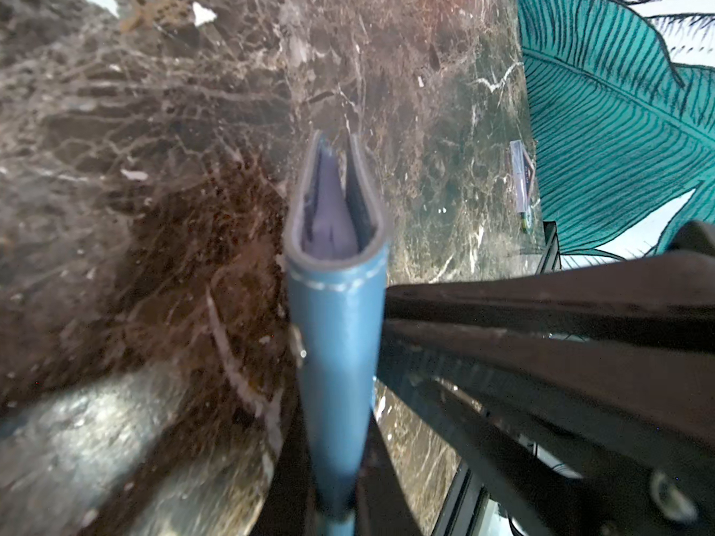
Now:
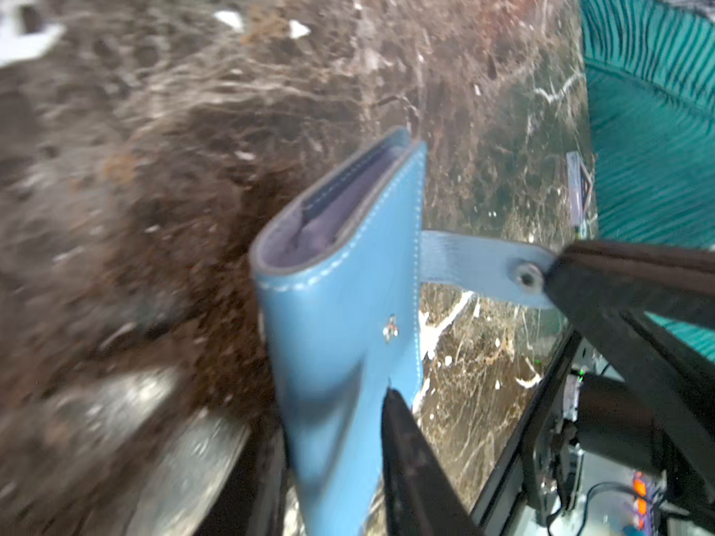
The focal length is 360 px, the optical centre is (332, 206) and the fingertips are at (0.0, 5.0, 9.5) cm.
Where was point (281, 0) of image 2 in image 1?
out of view
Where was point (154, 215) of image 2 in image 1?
out of view
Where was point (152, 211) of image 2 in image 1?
out of view
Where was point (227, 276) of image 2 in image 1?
[116, 333]
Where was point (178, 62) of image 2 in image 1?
[22, 57]
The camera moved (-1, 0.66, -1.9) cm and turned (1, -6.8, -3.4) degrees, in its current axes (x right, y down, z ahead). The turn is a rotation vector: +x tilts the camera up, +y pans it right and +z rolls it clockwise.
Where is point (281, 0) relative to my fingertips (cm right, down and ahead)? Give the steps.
Same point in image 1: out of view, so can't triangulate
Depth ≈ 12.5 cm
Right of the camera ≈ -1.8 cm
Down from the camera ≈ -6.7 cm
From the fingertips = (right, down, depth) − fingertips = (-1.8, -6.7, 12.5) − (0.0, 5.0, 9.5) = (-1.8, -11.7, 3.0) cm
Between the fingers? no
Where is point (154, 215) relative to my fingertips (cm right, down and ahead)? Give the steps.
Same point in image 1: out of view, so can't triangulate
Depth ≈ 9.4 cm
Right of the camera = (x − centre x) × depth ÷ focal length = (154 − 332) × 9.4 ÷ 360 = -4.6 cm
Down from the camera = (y − centre y) × depth ÷ focal length = (215 − 206) × 9.4 ÷ 360 = 0.2 cm
From the fingertips = (right, down, depth) − fingertips = (-4.6, 0.2, 9.4) − (0.0, 5.0, 9.5) = (-4.6, -4.8, -0.1) cm
Between the fingers? no
